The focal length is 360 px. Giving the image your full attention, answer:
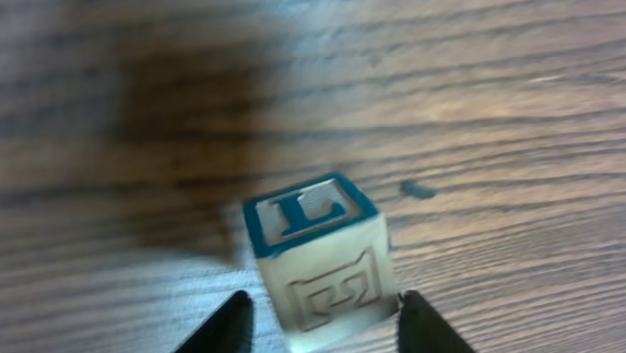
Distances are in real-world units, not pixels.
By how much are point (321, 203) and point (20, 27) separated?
7.5 centimetres

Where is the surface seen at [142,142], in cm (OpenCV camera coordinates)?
(-4.3, -0.8, 8.9)

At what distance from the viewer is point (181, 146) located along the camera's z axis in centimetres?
9.2

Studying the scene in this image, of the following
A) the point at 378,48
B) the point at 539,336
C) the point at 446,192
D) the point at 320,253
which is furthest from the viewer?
the point at 539,336

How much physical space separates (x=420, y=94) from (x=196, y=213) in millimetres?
72

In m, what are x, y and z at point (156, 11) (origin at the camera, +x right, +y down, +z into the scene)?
(-0.035, -0.037, 0.081)

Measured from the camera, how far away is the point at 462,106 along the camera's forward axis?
10.8 centimetres

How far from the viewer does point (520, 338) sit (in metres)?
0.15

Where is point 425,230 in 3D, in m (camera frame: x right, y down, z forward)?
(0.038, 0.018, 0.120)

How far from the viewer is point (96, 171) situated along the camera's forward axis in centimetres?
8.9

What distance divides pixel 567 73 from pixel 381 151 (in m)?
0.07

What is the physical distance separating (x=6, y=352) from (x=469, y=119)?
15.0 centimetres

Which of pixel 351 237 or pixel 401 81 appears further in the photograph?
pixel 401 81

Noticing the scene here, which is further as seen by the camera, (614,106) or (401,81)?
(614,106)

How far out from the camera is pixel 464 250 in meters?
0.13

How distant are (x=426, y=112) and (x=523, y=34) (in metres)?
0.04

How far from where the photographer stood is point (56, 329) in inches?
3.92

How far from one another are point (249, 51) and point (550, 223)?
0.414 ft

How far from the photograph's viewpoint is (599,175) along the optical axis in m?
0.13

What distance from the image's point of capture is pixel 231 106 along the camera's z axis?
9.2 cm

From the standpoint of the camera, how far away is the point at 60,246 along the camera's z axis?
0.09 meters

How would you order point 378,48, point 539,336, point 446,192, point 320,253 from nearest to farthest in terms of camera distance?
point 320,253 → point 378,48 → point 446,192 → point 539,336

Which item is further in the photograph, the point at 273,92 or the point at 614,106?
the point at 614,106
